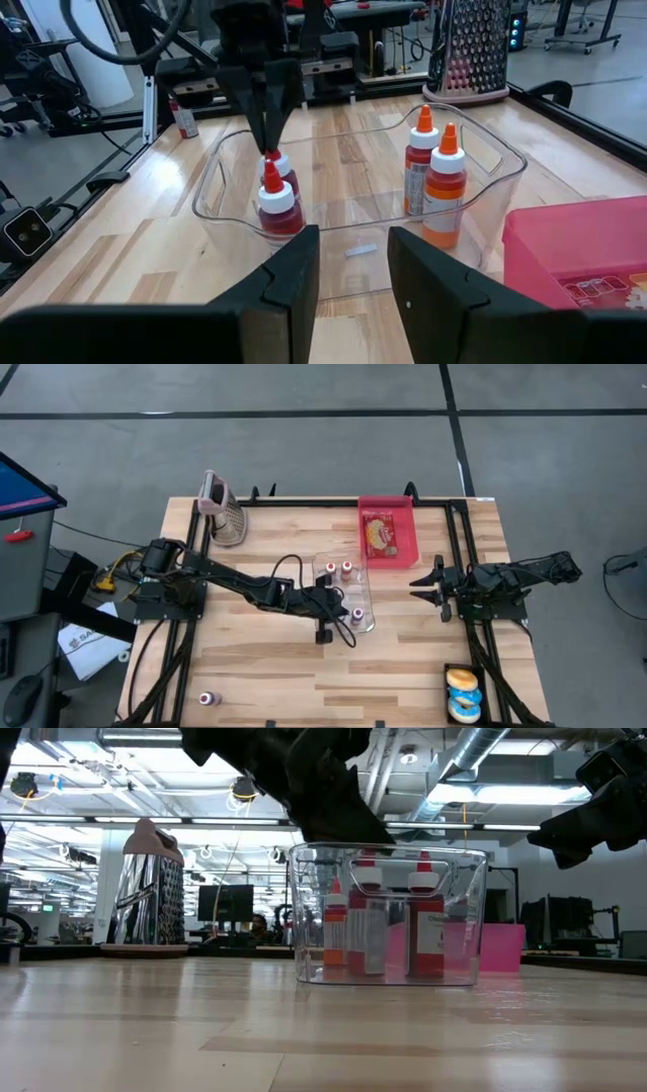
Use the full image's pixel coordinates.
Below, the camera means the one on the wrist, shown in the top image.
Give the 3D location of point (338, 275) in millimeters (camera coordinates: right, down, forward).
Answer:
(14, 86, 307)

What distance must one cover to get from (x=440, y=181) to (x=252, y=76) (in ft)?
0.628

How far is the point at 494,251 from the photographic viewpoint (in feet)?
1.027

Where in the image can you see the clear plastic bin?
[485,152]

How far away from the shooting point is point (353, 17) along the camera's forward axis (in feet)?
3.562

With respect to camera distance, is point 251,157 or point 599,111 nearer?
point 251,157

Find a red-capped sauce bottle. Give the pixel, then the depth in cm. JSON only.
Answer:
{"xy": [279, 207], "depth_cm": 25.3}

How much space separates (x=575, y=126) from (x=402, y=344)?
0.465m

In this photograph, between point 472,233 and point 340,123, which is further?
point 340,123

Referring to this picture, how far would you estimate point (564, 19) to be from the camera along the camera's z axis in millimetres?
4505

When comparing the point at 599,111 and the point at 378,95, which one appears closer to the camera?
the point at 378,95

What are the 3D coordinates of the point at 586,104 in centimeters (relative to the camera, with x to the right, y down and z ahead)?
(234.7, -71.0, 289.1)

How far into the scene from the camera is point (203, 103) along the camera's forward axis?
33.6 centimetres

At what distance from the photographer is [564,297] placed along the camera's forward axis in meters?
0.192

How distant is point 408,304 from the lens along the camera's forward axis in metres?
0.085

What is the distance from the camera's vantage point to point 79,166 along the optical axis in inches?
106.46

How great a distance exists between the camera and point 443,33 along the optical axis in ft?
1.976

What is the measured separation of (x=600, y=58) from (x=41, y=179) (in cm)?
583.0

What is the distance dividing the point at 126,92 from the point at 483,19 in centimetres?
446.7
